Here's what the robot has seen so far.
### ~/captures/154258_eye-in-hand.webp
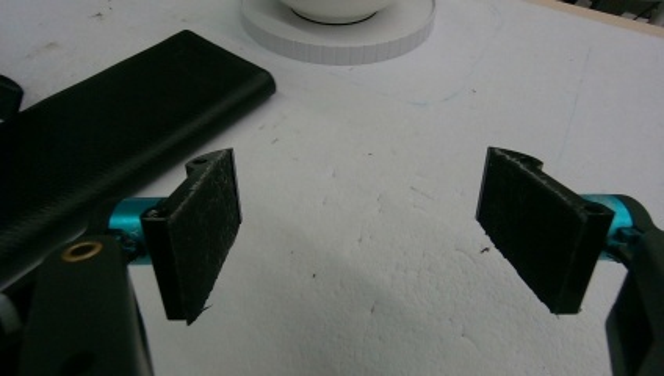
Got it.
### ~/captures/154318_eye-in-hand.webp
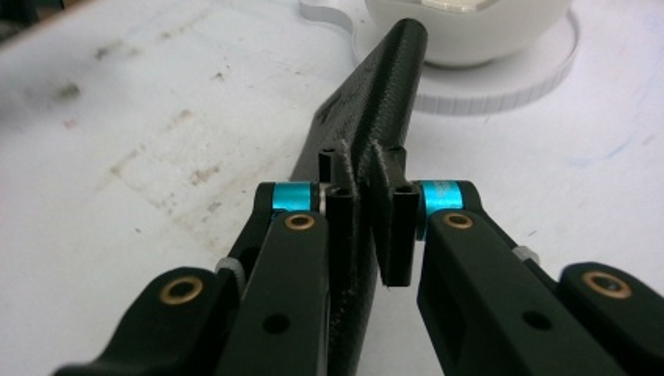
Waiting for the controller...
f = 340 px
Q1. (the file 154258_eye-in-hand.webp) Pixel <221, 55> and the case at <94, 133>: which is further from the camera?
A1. pixel <221, 55>

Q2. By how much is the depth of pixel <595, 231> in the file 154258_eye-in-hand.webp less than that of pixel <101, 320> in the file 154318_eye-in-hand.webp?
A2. 112 millimetres

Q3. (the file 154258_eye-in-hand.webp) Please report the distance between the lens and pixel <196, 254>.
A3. 80 millimetres

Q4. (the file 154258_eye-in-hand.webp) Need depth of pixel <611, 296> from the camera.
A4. 148 millimetres

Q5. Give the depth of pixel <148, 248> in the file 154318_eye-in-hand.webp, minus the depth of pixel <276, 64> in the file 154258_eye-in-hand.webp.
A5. -42 millimetres

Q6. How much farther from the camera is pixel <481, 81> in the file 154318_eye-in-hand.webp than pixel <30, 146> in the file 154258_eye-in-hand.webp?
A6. 48 millimetres

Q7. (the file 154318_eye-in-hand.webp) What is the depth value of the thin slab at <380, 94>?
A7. 141 millimetres

